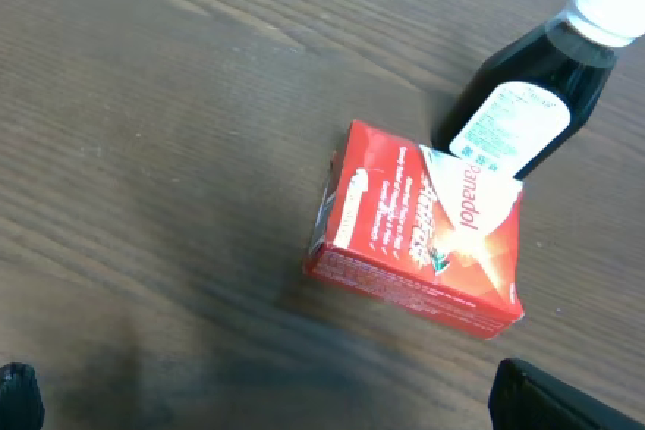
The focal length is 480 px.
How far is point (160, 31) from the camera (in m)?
0.275
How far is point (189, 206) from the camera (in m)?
0.220
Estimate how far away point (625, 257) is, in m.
0.252
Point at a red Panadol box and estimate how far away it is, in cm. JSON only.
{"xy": [415, 238], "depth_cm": 19.5}
